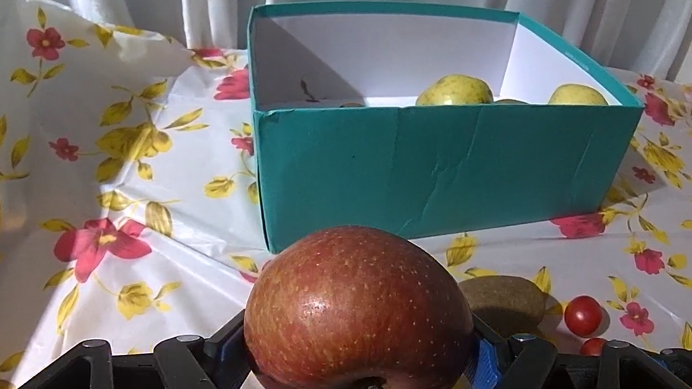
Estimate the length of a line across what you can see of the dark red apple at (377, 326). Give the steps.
Real size: about 6.1 cm
Edge pixels: (244, 326), (473, 326)
Size in pixels = 473 - 244 = 229 px
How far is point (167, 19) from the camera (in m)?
0.49
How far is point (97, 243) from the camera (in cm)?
27.8
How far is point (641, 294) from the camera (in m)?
0.27
